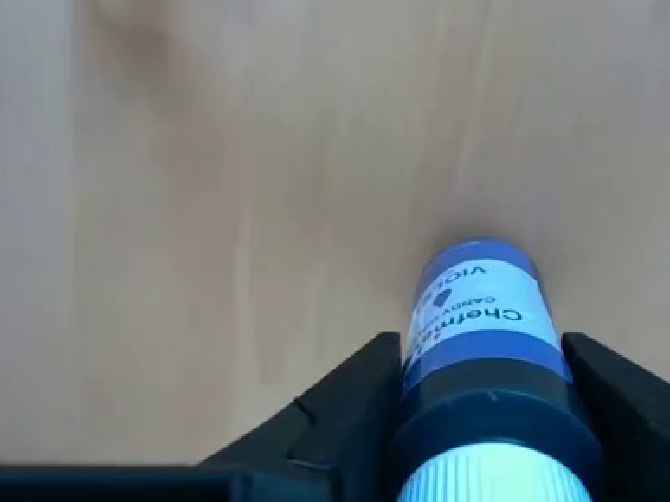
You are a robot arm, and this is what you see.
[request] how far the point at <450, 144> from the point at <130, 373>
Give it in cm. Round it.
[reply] 12 cm
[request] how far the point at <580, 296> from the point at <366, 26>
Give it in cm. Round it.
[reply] 9 cm
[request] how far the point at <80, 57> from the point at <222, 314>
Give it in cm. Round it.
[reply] 8 cm
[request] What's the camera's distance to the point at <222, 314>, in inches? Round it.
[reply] 7 in
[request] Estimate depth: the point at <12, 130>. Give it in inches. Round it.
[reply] 6 in
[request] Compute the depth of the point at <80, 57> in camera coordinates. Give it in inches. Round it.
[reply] 6 in
